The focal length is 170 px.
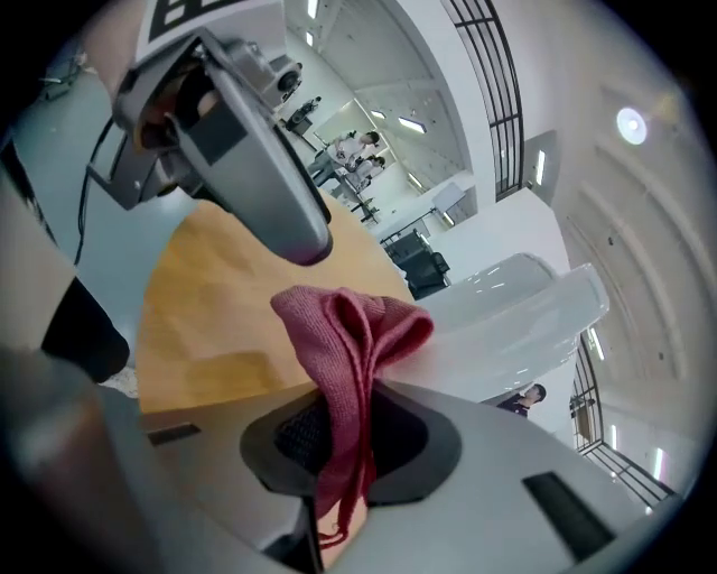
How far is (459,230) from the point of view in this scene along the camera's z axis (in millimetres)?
2884

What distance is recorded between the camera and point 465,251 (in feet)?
8.908

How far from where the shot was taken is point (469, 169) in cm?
205.7

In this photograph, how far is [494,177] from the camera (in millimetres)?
2050

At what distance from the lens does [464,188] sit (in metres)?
2.296

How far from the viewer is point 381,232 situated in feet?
9.395

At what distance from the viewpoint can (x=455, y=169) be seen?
275.7 centimetres
